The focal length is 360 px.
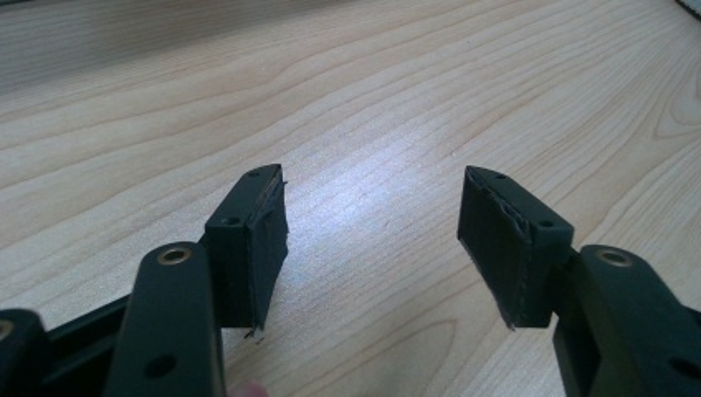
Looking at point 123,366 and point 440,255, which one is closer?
point 123,366

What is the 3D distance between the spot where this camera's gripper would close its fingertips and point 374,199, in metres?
0.035

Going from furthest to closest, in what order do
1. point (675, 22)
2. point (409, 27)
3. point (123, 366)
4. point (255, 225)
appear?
point (675, 22) > point (409, 27) > point (255, 225) > point (123, 366)

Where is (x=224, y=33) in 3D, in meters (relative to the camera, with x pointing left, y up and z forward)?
(0.058, 0.075, 0.163)

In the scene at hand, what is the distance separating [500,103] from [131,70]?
0.565 feet

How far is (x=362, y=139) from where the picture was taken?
0.506ft

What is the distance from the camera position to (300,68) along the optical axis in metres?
0.164

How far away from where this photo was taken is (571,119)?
19.6cm

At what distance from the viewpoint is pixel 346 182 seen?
0.142 metres

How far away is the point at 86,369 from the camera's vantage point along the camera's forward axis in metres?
0.061

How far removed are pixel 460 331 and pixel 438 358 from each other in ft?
0.041

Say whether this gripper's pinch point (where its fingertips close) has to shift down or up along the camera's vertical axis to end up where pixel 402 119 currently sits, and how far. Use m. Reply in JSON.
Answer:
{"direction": "up", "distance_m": 0.032}

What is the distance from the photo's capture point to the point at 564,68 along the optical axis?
0.715ft

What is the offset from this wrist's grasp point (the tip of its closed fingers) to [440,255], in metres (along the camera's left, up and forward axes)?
(-0.030, -0.026, 0.030)

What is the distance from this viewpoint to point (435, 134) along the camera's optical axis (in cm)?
16.6

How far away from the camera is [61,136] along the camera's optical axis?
123 mm

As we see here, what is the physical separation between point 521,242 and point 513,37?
0.627 feet

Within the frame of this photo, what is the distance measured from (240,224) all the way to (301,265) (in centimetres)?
5.3

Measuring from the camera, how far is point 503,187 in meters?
0.091

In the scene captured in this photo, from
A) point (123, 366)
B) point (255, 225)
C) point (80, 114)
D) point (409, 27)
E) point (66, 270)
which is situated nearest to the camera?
point (123, 366)

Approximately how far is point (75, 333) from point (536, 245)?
0.090 meters

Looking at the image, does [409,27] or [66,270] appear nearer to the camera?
[66,270]

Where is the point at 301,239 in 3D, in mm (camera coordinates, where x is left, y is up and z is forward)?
(17, -14, 127)

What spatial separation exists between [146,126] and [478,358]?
14.5 centimetres

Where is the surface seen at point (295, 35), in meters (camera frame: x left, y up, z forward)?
(0.027, 0.079, 0.174)

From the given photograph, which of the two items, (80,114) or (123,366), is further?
(80,114)

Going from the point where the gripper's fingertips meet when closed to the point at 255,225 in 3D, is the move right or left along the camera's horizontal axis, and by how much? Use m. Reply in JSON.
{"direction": "left", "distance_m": 0.025}
